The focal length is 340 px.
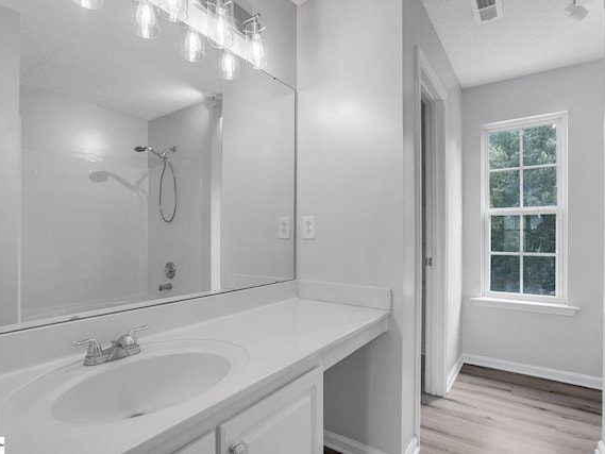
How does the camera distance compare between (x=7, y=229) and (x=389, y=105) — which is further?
(x=389, y=105)

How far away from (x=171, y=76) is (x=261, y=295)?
1.06m

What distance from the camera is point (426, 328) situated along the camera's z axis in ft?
8.07

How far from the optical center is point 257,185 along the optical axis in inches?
71.1

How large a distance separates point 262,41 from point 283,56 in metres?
0.22

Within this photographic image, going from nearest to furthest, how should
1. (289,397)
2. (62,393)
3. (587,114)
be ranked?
(62,393), (289,397), (587,114)

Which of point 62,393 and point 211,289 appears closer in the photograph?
point 62,393

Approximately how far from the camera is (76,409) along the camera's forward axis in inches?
31.8

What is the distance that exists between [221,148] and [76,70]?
638 mm

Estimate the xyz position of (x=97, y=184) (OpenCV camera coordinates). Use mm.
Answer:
(-680, -141, 1090)

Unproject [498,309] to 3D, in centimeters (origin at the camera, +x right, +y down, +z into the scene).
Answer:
(169, 72, 297)

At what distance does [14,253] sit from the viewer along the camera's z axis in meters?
0.91

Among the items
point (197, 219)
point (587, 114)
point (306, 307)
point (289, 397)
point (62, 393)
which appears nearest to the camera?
point (62, 393)

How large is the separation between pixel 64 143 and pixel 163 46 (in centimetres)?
56

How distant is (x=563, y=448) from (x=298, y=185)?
204 centimetres

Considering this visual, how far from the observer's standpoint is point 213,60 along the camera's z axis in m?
1.50

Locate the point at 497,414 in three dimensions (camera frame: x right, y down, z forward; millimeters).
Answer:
(1254, 1210, 2210)

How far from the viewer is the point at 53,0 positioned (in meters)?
0.98

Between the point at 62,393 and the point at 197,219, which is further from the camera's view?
the point at 197,219

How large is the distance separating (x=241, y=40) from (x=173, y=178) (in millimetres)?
820

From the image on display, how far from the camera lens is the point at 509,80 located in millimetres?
2972

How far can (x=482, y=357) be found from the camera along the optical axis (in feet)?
9.91

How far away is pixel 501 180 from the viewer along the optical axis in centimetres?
306
